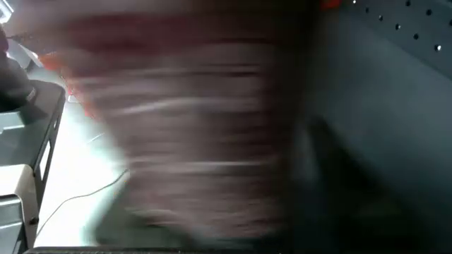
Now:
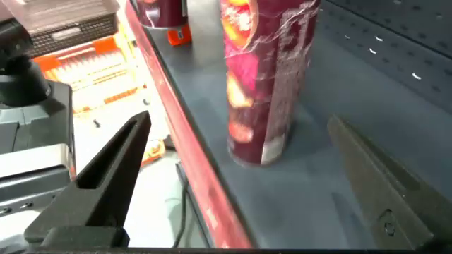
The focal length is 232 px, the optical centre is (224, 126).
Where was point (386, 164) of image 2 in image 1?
on the gripper
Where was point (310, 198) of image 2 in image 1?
out of view
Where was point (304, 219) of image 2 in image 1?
out of view
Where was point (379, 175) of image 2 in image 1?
on the gripper
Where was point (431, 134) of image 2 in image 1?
out of view
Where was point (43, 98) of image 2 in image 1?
[22, 104]
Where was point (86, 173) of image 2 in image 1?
on the gripper
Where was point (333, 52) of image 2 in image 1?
[401, 73]
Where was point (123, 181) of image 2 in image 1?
on the gripper
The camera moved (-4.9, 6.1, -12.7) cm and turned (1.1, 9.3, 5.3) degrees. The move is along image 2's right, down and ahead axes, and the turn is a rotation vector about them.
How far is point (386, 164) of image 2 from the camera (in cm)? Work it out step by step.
Same point in image 1: it moves with the camera, so can't triangulate
Depth by eye ≈ 8.7 cm
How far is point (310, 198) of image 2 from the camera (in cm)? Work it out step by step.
Same point in image 1: out of view, so can't triangulate
Depth by eye ≈ 24.5 cm
